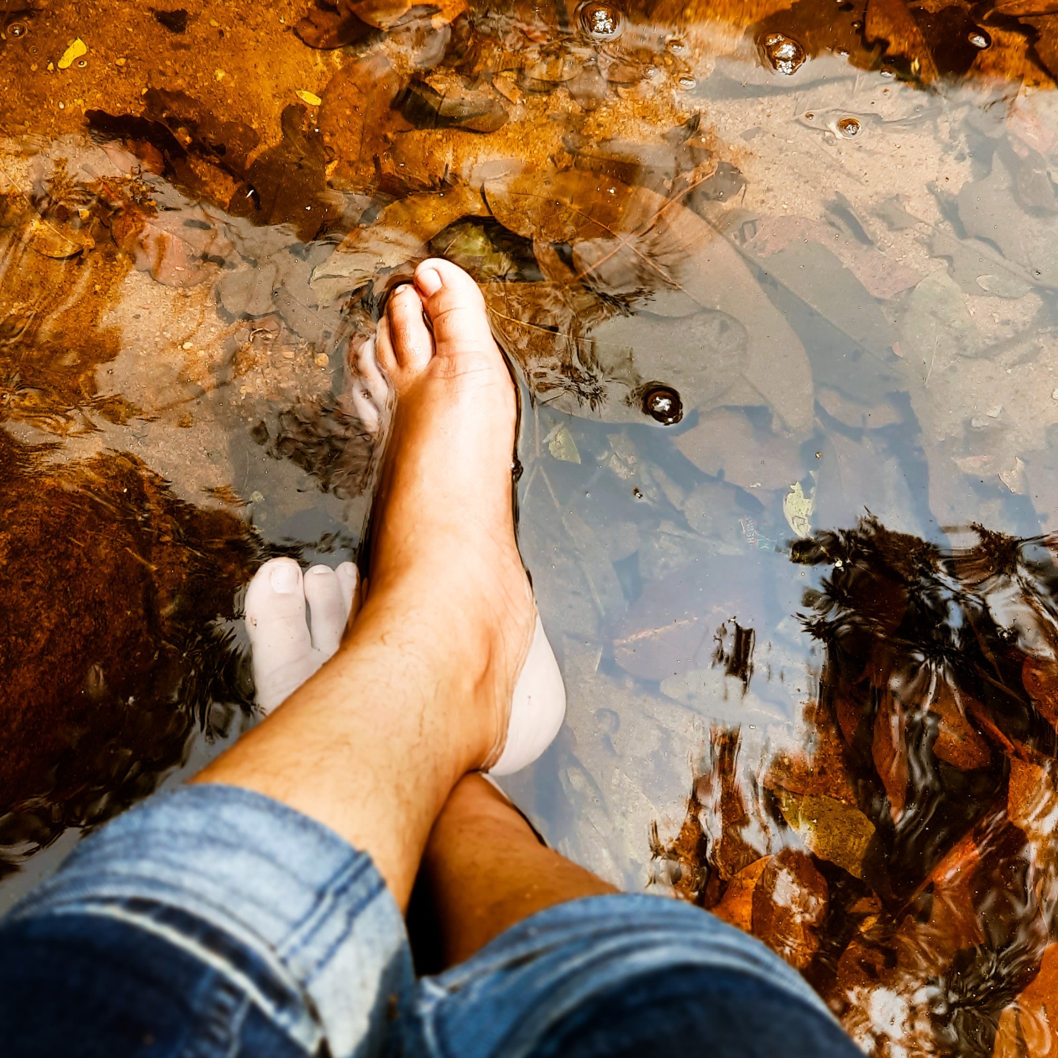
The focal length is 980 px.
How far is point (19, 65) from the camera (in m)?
0.54
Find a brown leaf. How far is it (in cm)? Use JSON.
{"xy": [659, 261], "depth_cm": 53.4}
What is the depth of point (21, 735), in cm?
48.6
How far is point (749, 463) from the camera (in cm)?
52.8
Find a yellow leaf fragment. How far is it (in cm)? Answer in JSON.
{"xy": [828, 828], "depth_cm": 51.1}
